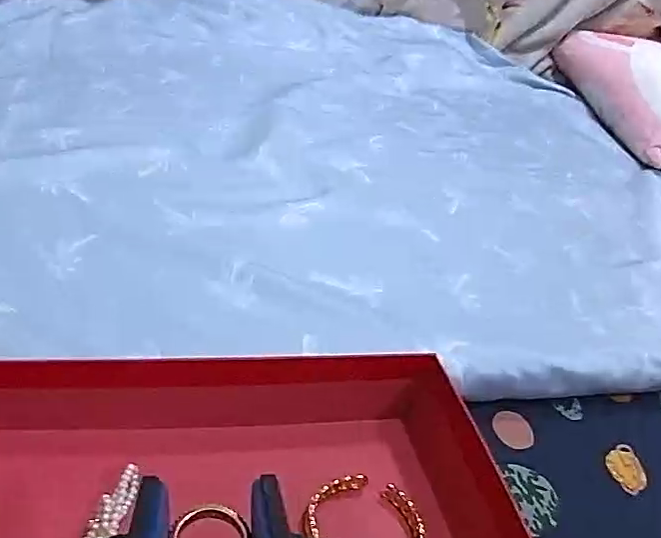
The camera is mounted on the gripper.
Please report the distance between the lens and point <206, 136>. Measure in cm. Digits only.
54.6
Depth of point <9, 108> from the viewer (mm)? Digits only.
527
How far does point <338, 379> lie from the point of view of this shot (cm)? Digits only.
31.8
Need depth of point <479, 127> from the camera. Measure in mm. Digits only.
786
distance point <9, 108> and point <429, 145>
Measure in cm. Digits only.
44.0
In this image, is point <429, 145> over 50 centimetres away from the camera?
Yep.
